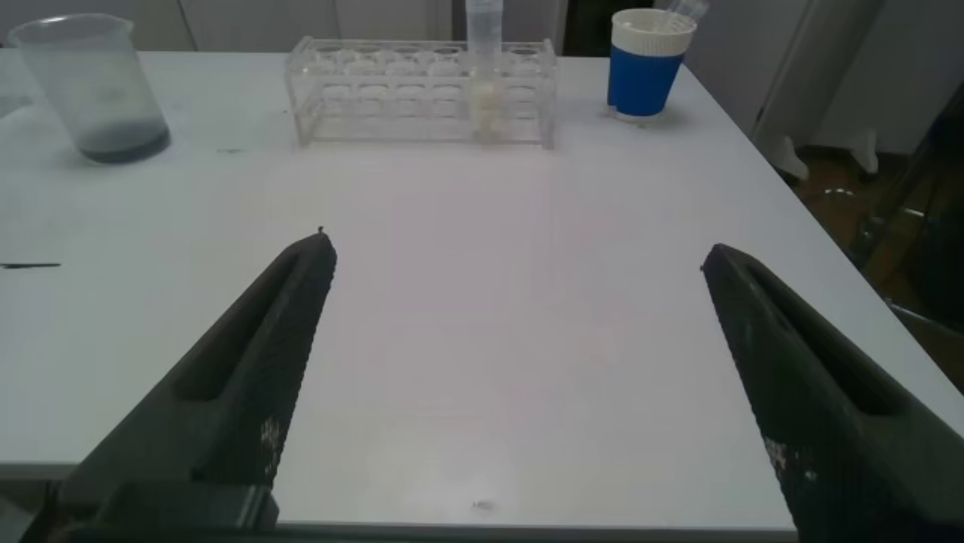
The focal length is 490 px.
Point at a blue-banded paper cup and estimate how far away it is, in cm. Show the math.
Pixel: (651, 30)
Endpoints: (610, 63), (679, 68)
Span in the image = sqrt((679 - 610)^2 + (68 - 63)^2) = 69 px
True span: about 6.5 cm
Distance = focal length * true span / span in the image = 490 * 6.5 / 69 = 46.2 cm
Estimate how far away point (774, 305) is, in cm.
9.7
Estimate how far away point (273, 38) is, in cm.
128.8
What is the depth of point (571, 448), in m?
0.237
